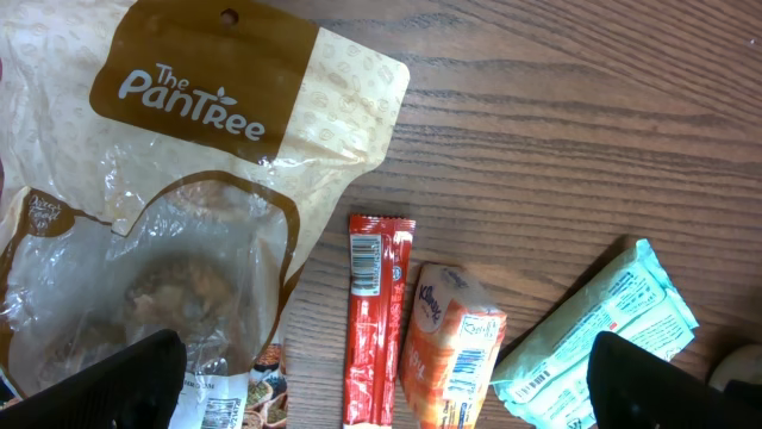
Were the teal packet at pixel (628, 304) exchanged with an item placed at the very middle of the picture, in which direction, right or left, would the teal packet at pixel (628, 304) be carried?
Left
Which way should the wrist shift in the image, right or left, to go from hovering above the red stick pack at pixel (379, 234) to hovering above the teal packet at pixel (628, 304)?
Right
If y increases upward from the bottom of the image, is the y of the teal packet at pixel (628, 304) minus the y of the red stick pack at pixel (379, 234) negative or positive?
Negative
